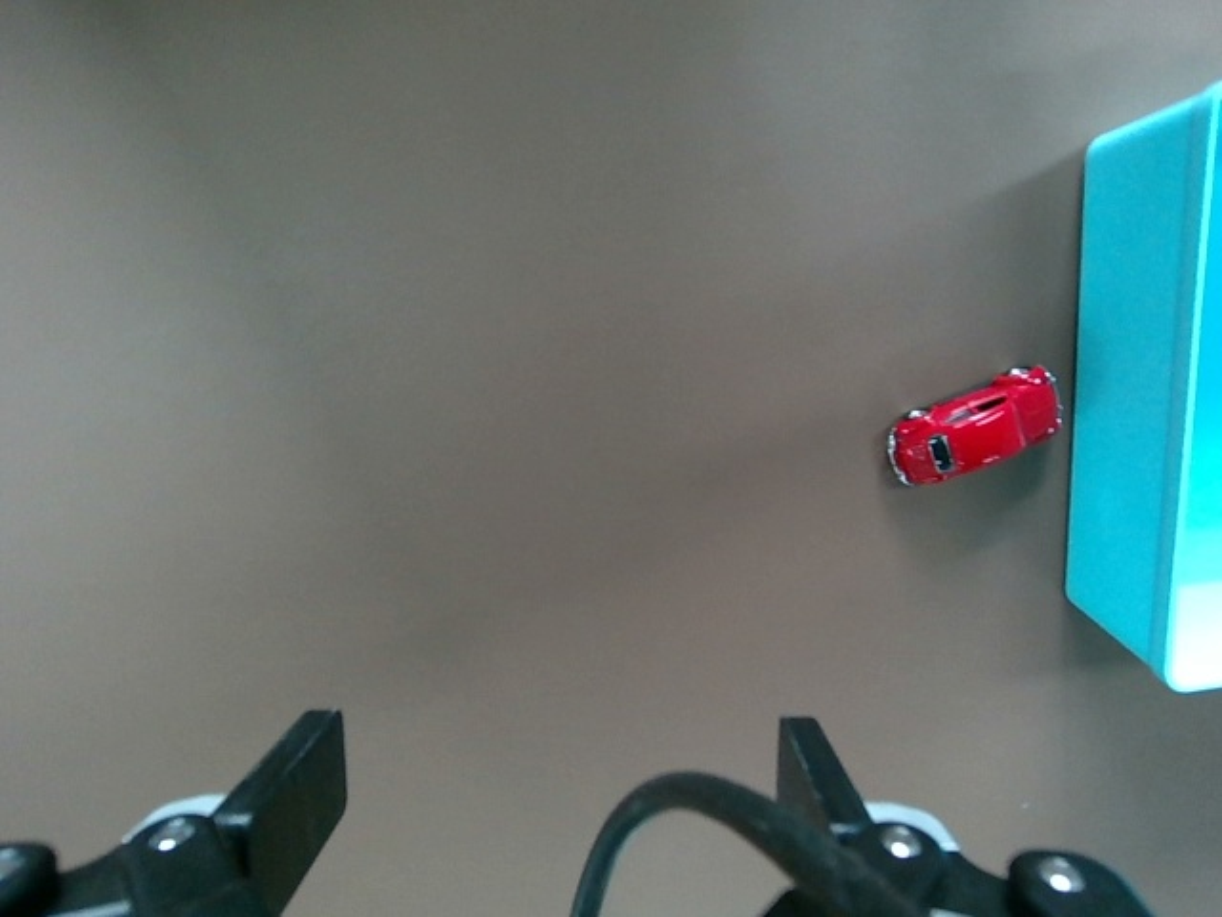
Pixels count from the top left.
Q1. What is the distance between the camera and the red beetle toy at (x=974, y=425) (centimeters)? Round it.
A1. 38 cm

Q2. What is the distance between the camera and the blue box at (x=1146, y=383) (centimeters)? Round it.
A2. 35 cm

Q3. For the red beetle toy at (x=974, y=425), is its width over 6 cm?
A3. no

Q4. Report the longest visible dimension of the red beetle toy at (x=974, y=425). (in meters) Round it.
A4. 0.09 m

